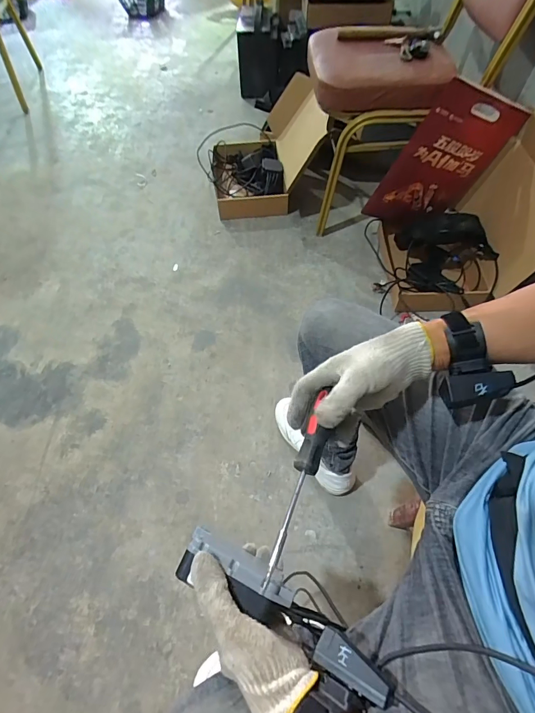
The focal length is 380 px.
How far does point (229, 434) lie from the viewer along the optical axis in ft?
3.15

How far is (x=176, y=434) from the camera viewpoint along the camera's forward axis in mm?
966

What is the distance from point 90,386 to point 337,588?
78.3 cm

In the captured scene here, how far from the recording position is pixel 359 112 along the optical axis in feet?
3.08

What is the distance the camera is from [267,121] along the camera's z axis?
1.26 meters

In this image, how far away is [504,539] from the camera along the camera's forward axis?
341 mm

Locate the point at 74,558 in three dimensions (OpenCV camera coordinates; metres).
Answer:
(-0.422, 0.443, 0.823)

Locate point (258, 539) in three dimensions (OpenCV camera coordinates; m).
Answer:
(-0.021, 0.413, 0.848)

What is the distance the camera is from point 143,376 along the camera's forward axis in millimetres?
1043

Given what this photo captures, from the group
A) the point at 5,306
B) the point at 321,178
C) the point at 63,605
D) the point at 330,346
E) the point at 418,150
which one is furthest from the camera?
the point at 321,178

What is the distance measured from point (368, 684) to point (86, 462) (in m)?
0.81

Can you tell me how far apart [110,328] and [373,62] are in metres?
0.98

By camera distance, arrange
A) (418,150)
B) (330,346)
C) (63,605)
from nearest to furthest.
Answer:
(330,346), (63,605), (418,150)

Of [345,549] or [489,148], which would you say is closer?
[345,549]

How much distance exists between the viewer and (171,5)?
178.2 cm

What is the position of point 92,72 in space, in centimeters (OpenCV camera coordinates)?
(-76.0, -123.3, 163.5)

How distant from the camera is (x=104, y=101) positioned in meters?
1.55

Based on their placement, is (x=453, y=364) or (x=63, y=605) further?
(x=63, y=605)

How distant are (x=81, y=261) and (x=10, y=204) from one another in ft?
1.30

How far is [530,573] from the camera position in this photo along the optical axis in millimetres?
291

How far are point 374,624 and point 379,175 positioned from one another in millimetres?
1292

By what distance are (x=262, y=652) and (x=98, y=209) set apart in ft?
4.51

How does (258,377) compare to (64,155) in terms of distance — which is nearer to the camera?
(258,377)
